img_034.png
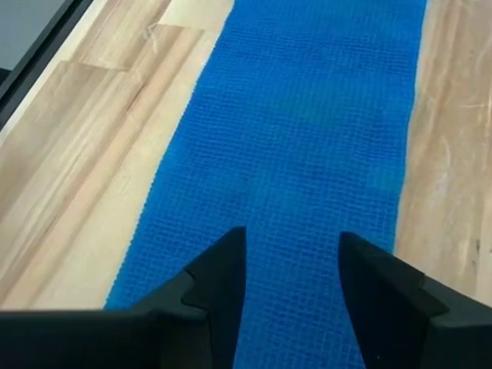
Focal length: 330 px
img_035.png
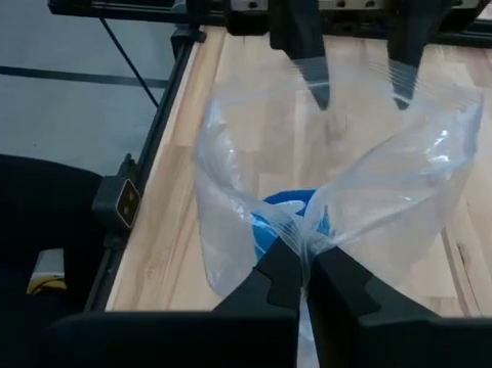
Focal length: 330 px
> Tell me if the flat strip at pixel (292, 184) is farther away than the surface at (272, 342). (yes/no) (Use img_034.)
yes
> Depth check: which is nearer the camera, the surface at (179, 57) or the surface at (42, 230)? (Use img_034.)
the surface at (42, 230)
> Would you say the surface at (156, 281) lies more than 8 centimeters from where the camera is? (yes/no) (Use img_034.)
yes
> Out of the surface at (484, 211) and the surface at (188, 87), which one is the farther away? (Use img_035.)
the surface at (188, 87)
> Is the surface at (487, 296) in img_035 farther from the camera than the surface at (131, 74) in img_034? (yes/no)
yes
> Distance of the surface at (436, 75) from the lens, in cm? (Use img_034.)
14.6 centimeters
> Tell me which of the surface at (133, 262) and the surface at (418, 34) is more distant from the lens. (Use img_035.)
the surface at (133, 262)
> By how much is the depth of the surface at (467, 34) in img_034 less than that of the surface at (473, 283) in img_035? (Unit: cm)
19.1 centimeters
